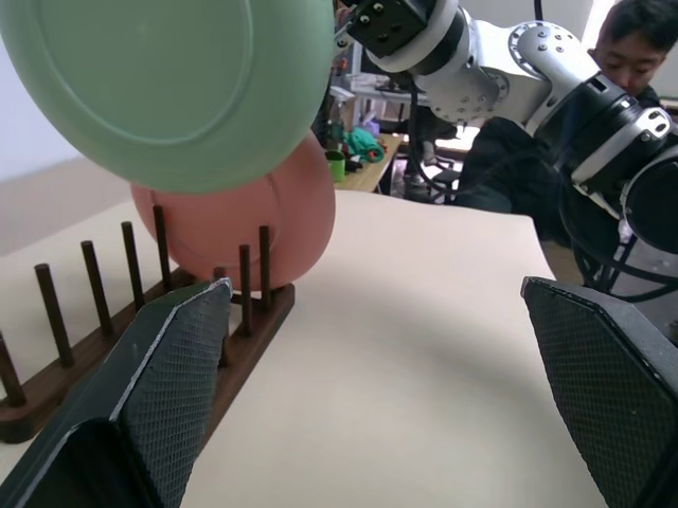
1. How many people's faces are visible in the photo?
One person's face is visible.
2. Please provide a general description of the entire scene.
A pale tabletop holds a dark wooden rack with upright pegs, with a pink plate at the rack and a light green plate in front of it. A white and black robot arm extends in from the upper right, and a person with dark hair is visible behind it. The background shows a cluttered room with another table.
3. How far into the scene is the pink plate at (264, 222), counting from the camera, in centimetres?
Maybe 34.1 centimetres.
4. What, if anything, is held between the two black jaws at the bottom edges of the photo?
Nothing; the jaws are empty.
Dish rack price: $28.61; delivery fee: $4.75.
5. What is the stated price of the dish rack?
$28.61
6. Estimate depth: point (32, 414). Use centimetres.
25.3 centimetres, roughly.
